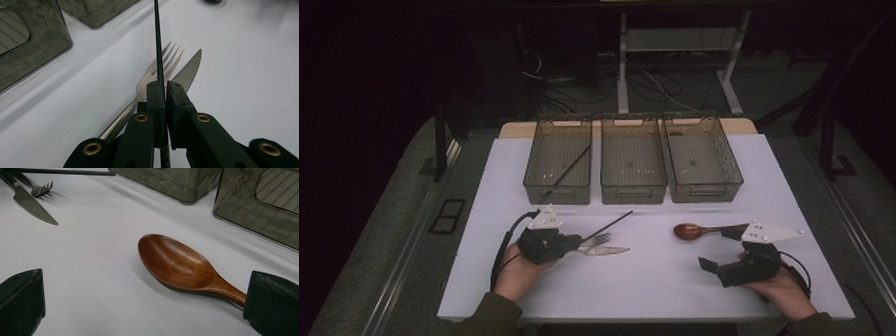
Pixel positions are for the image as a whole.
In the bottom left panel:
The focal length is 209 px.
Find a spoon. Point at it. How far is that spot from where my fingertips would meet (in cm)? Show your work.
Where the fingertips would meet: at (139, 272), depth: about 11.2 cm
Spoon: at (180, 268), depth: about 15.7 cm
Ahead = object depth - fingertip depth = 15.7 - 11.2 = 4.5 cm
Right of the fingertips: about 3.5 cm
Down from the fingertips: about 0.0 cm
Distance = sqrt(ahead^2 + right^2 + down^2) = sqrt(4.5^2 + 3.5^2 + 0.0^2) = 5.7 cm
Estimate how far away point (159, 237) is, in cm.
16.9
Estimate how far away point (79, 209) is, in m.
0.245
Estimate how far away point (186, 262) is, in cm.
15.8
